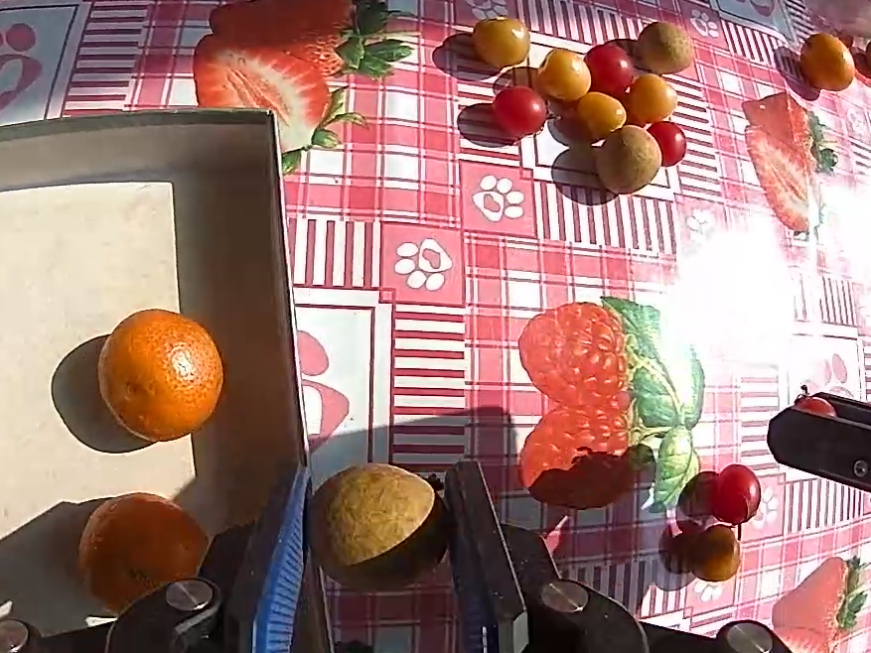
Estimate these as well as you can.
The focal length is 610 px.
gripper aperture needed for the brown round fruit at (374, 524) (metres)? Answer in JSON.
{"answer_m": 0.025}
Need the farther of the orange fruit at (160, 367) and the brown round fruit at (374, 524) from the camera. Answer in JSON.
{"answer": "orange fruit"}
